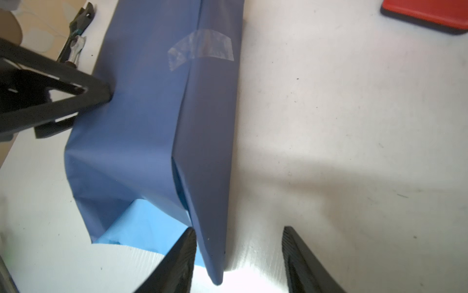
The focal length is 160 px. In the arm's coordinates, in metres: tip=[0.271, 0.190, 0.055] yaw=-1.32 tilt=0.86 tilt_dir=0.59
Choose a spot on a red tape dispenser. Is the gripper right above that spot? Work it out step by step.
Red tape dispenser: pixel (428, 15)
Where the gripper would land: (258, 225)
Gap right in the image ~ 0.139 m
Gap up in the image ~ 0.140 m
Image right, in the arm's axes = (cos(yaw), sin(yaw)) = (cos(-1.32), sin(-1.32)) = (0.248, -0.969)
Image up, in the arm's axes = (-sin(yaw), cos(yaw)) = (0.969, 0.248)
Move = gap right * image right + gap up * image up = 0.139 * (0.248, -0.969) + 0.140 * (0.969, 0.248) = (0.170, -0.100) m
Goal = tip + move = (0.271, 0.190) + (0.170, -0.100) = (0.441, 0.090) m
Distance to move = sqrt(0.170**2 + (-0.100)**2) = 0.197 m
Lined up (within 0.02 m)? 0.197 >= 0.02, so no
